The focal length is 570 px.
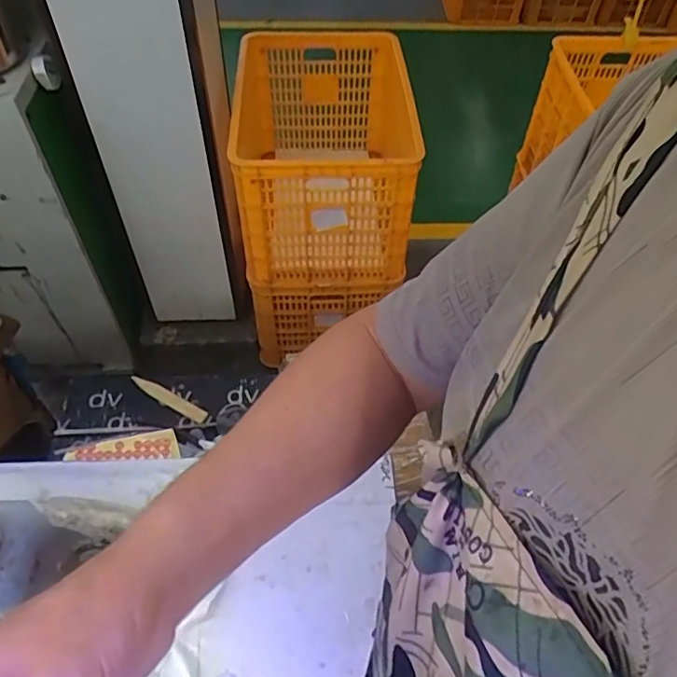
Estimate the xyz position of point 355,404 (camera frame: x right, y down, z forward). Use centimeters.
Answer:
(1.2, 4.4, 38.4)

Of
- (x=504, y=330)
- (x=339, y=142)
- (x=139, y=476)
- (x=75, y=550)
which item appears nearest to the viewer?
(x=504, y=330)

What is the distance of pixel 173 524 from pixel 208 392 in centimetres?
68.4

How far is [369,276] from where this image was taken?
5.107 feet

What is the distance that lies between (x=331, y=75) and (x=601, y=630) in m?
1.721

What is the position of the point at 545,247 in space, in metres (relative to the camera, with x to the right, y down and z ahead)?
(0.101, -0.044, 0.281)

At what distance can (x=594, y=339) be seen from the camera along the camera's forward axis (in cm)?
22.8

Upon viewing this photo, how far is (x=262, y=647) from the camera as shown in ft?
2.038

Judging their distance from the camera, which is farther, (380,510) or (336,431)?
(380,510)

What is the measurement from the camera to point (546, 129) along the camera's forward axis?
1.700m

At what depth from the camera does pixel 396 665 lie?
1.050 feet

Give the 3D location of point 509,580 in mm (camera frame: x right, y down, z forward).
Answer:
(72, 102, 243)

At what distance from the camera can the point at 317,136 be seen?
6.014 ft

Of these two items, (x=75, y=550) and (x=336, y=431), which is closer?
(x=336, y=431)

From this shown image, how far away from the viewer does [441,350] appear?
1.219ft

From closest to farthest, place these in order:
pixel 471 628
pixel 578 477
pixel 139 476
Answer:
pixel 578 477 < pixel 471 628 < pixel 139 476

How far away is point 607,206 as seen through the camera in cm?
25.1

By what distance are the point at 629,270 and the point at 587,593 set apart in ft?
0.415

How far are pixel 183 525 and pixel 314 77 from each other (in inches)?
64.44

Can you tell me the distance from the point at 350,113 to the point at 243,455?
1628mm

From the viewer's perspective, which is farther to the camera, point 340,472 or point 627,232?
point 340,472

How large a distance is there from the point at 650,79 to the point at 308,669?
613 mm

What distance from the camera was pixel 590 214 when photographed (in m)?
0.259
